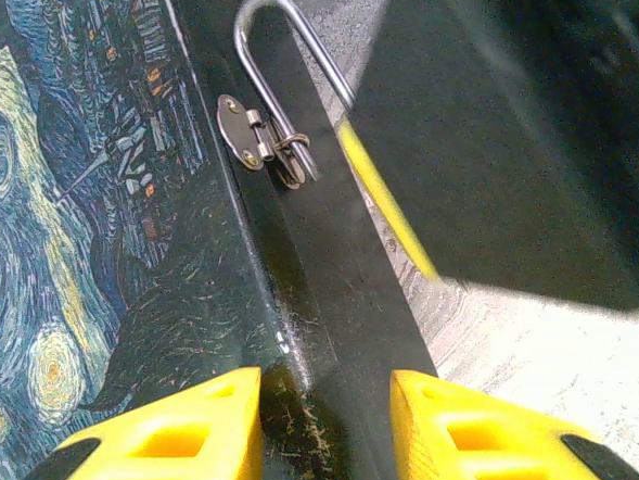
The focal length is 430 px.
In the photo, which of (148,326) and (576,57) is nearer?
(576,57)

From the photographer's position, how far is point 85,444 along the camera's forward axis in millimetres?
63

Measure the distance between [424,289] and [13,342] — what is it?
145 millimetres

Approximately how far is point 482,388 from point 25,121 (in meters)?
0.181

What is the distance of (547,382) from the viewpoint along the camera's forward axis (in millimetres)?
137

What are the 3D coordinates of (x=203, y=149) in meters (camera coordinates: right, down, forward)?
(-0.028, -0.022, 0.103)

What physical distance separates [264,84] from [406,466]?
0.332 feet

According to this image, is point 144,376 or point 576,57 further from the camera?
point 144,376

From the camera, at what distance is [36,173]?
14.1cm

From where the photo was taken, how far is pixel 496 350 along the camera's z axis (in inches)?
5.70

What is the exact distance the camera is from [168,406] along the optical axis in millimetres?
74

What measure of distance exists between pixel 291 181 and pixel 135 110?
4.7 cm

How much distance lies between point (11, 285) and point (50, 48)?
0.267 feet

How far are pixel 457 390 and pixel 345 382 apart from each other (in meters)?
0.028

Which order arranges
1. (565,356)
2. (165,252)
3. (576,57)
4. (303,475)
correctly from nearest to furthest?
1. (576,57)
2. (303,475)
3. (165,252)
4. (565,356)

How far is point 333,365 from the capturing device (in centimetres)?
9.7

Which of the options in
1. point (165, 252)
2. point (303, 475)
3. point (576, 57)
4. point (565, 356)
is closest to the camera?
point (576, 57)

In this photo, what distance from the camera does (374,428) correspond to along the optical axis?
101 millimetres

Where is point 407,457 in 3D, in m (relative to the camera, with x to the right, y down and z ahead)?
(0.015, 0.038, 0.075)

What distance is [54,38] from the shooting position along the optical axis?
5.40 inches

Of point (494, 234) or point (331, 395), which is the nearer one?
point (494, 234)

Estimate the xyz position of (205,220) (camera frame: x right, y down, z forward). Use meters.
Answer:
(-0.027, -0.005, 0.102)

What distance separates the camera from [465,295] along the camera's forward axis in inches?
5.94
